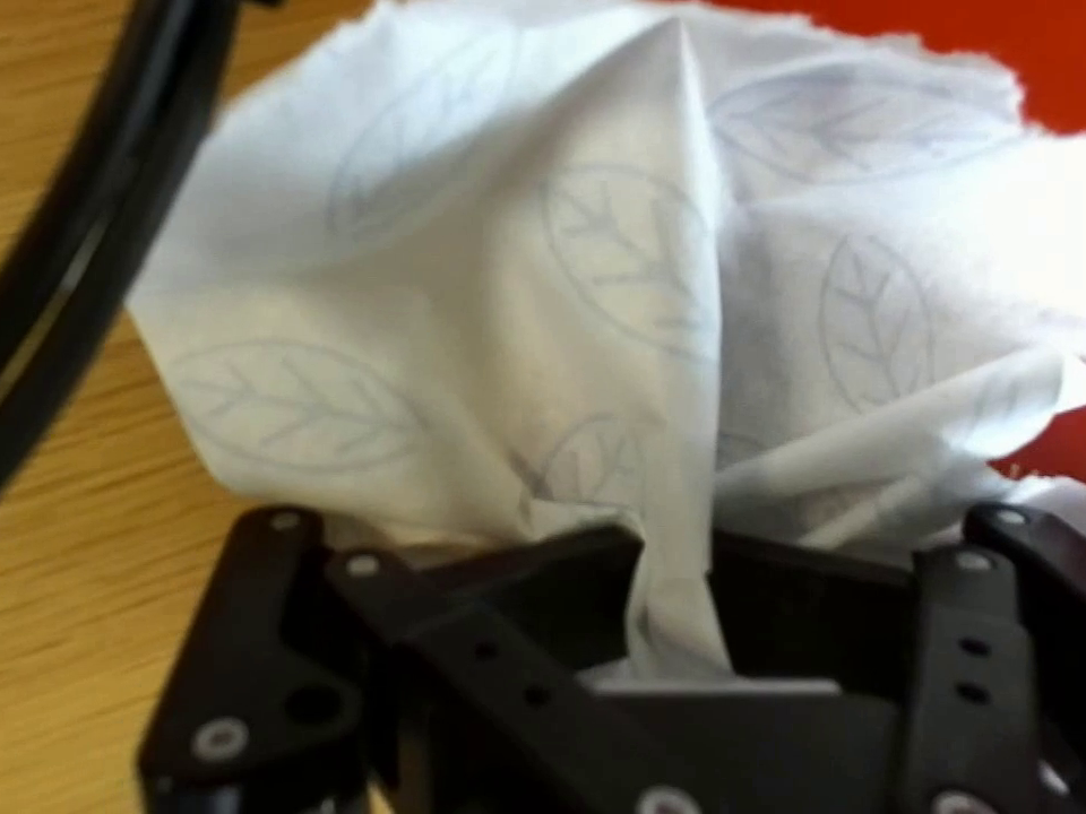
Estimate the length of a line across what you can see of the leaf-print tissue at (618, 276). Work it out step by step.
Physical size ≈ 13.7 cm
Edges: (233, 104), (1008, 451)
Size in the image = √((1008 − 233)² + (451 − 104)²) = 849 px
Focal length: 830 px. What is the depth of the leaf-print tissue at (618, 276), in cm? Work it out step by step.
Distance from the camera = focal length × physical size / size in the image = 830 × 13.7 / 849 = 13.4 cm
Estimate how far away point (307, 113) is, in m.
0.136
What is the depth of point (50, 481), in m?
0.168
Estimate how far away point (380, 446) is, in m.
0.142
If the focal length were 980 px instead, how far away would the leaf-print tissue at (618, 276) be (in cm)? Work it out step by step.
Distance from the camera = focal length × physical size / size in the image = 980 × 13.7 / 849 = 15.8 cm
